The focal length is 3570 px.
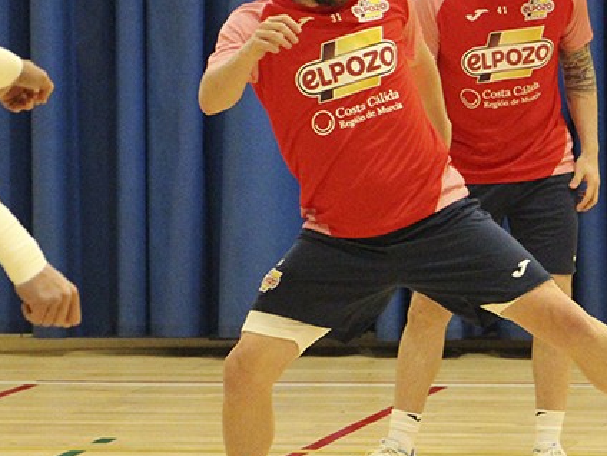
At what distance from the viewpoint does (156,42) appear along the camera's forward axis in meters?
17.4

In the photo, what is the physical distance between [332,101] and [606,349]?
1.01 m

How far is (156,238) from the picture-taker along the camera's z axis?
57.6 ft

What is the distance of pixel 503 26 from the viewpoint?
39.9 ft

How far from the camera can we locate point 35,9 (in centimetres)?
1738

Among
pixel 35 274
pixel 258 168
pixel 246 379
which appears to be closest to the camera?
pixel 35 274

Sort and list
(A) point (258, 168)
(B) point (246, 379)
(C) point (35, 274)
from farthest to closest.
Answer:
(A) point (258, 168)
(B) point (246, 379)
(C) point (35, 274)

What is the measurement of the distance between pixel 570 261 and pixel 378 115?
2.35 meters

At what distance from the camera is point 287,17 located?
8.85 m

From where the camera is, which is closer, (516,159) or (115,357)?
(516,159)

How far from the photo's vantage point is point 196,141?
17.4 m

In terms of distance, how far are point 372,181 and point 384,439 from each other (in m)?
2.75

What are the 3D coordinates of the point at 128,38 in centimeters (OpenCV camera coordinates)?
(-85, -92, 1740)

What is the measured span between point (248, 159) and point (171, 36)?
2.48 ft

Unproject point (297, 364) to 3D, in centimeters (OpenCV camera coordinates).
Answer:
(-3, 66, 1722)

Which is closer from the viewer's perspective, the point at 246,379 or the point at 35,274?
the point at 35,274

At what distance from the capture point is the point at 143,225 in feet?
58.0

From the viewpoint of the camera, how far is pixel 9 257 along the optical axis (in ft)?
18.5

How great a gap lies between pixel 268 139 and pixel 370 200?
7.47 metres

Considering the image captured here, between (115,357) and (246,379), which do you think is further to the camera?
(115,357)

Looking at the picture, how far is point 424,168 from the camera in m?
9.81

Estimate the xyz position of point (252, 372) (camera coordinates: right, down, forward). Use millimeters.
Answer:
(-131, 371, 9215)

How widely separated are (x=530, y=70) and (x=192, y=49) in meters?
5.21
